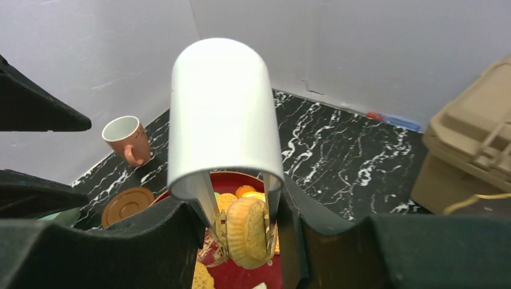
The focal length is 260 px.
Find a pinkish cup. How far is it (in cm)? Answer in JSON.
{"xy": [125, 136], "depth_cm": 59.9}
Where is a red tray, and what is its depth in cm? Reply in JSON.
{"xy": [233, 277], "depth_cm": 41.9}
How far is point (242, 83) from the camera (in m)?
0.096
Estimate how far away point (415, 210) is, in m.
0.462
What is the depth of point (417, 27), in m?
0.495
